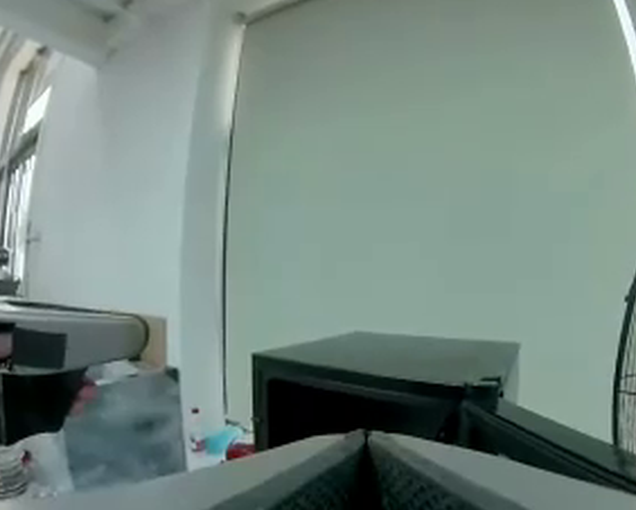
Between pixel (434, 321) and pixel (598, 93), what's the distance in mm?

980 mm.

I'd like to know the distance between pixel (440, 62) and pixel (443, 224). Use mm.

636 mm.

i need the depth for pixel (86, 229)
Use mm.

1964 mm.

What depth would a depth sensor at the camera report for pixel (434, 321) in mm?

1121 mm.

